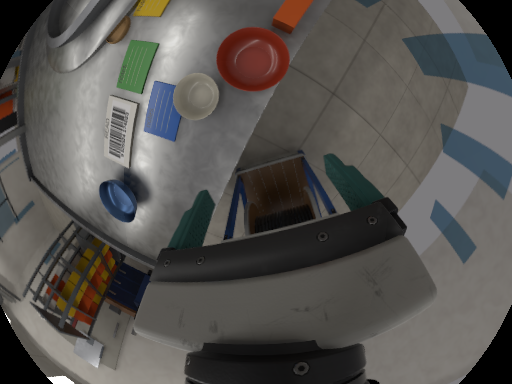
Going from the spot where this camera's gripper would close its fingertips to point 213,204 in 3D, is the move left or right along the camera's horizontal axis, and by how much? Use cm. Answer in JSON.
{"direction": "left", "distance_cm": 5.0}

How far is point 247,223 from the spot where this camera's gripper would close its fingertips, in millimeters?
831

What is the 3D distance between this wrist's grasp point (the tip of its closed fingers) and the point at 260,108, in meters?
0.29

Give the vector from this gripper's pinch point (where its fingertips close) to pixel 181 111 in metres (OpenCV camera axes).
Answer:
(-0.183, -0.178, 0.184)

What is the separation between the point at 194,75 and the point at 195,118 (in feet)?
0.34

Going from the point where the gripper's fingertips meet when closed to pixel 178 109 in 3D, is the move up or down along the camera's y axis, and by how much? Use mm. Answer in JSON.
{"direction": "up", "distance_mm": 181}

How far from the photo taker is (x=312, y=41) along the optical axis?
0.81 m

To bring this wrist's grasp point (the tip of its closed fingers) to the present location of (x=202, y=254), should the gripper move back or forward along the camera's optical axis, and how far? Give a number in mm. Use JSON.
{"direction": "back", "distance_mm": 84}

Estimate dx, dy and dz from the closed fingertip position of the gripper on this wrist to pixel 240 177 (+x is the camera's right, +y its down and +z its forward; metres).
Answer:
(-0.123, -0.097, 1.085)

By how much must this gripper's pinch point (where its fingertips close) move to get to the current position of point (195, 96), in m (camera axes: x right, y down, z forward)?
(-0.157, -0.224, 0.196)

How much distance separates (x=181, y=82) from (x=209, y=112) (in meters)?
0.10

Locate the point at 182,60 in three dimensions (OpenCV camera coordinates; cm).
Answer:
(-18.1, -32.4, 29.8)

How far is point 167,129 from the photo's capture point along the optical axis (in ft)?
1.28

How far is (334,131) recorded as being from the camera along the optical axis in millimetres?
1193

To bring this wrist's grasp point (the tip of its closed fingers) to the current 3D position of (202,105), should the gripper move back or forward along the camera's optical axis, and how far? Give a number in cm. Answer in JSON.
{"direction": "forward", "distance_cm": 20.9}

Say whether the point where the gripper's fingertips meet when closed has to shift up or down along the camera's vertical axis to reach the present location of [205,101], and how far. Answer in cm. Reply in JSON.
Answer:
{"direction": "up", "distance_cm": 21.0}

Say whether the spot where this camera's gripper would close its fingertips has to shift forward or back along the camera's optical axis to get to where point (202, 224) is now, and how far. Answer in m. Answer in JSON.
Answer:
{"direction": "back", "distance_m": 0.022}

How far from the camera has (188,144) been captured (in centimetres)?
42.4

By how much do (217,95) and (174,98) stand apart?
10.1 centimetres

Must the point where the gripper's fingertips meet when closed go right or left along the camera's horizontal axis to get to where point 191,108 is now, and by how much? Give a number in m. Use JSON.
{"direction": "left", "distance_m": 0.168}
